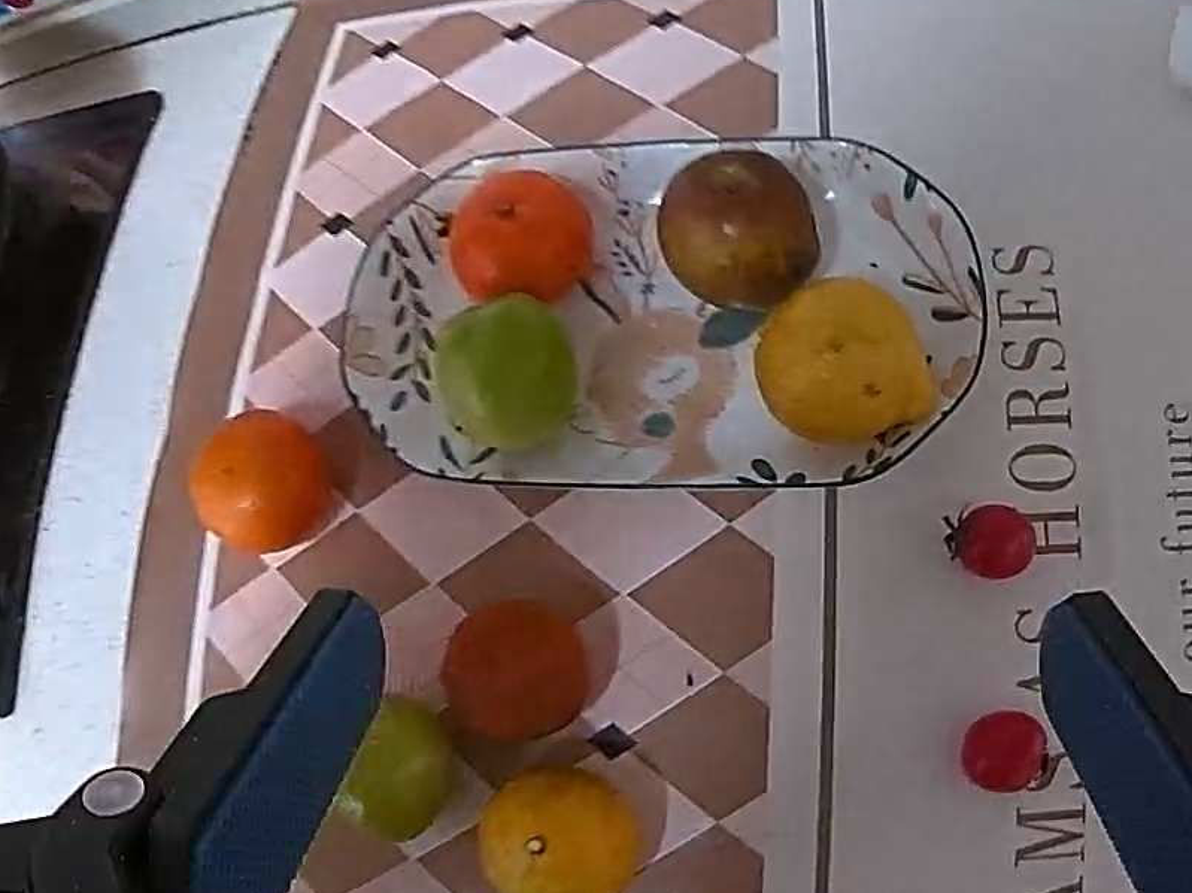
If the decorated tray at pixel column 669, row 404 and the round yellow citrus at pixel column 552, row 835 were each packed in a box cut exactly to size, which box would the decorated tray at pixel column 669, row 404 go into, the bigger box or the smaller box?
the bigger box
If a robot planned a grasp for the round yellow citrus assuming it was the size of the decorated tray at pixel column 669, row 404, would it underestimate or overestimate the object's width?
overestimate
